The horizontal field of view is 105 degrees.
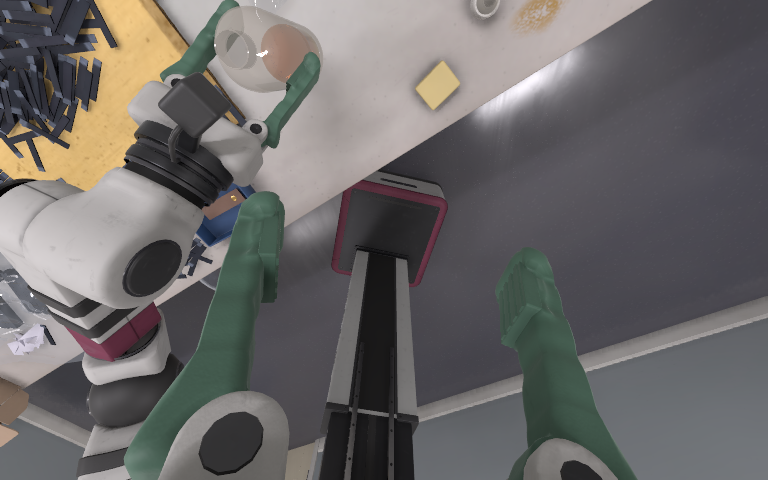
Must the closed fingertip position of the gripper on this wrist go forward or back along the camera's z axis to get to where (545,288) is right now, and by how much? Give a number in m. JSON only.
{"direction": "back", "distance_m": 0.022}

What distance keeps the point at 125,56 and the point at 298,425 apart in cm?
258.9

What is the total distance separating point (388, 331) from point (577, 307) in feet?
4.277

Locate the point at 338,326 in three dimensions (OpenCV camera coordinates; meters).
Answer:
(-0.268, 0.510, 1.736)

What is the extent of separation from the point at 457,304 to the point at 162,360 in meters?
1.461

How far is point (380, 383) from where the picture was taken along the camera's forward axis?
694mm

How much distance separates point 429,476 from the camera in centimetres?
177.4

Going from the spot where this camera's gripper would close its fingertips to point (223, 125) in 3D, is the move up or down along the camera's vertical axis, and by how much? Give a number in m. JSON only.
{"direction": "up", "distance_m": 0.090}

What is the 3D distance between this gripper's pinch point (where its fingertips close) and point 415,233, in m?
0.993

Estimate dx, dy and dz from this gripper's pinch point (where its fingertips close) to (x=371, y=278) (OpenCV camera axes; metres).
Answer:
(-0.049, 0.130, 0.882)

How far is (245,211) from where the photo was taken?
0.362 feet

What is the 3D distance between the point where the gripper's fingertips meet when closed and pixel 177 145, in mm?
176

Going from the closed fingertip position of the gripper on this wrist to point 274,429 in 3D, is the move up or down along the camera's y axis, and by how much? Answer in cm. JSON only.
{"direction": "down", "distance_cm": 3.0}

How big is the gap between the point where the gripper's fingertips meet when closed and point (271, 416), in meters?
0.091

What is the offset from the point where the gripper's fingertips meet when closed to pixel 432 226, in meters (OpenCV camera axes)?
(0.176, -0.054, 0.968)

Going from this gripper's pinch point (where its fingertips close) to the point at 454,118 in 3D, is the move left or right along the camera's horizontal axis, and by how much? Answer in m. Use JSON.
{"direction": "right", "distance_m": 0.098}

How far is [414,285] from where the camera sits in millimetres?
1255

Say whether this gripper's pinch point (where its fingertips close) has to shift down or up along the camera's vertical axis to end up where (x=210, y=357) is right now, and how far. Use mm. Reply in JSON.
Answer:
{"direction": "down", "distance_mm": 22}

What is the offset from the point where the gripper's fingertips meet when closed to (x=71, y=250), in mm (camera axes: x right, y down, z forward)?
(-195, 3, 42)

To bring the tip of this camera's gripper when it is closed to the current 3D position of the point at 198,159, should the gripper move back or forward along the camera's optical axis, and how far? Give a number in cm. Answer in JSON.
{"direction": "forward", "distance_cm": 7.4}
